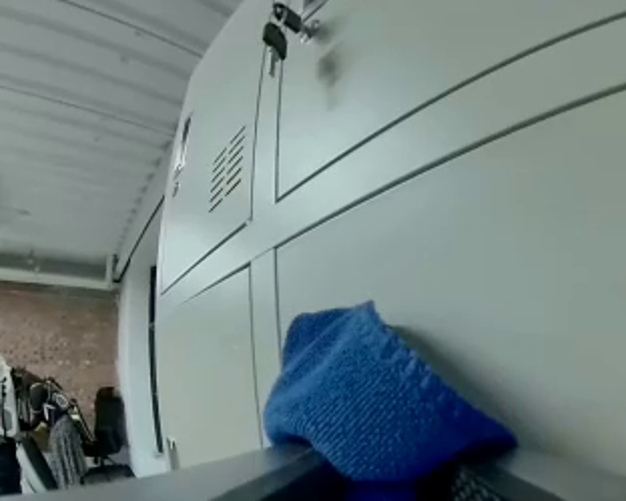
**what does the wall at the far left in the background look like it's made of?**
Brick

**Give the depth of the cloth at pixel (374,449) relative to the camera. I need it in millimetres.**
73

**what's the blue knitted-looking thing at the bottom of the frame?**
A blue cloth

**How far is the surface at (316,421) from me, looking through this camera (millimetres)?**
83

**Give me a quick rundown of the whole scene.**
The wrist camera is close to a set of pale grey lockers, with keys hanging from a lock near the top and a blue cloth held against a door. In the left background there's a brick wall, a dark chair and some equipment under a ribbed white ceiling.

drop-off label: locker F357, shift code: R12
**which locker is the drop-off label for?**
F357

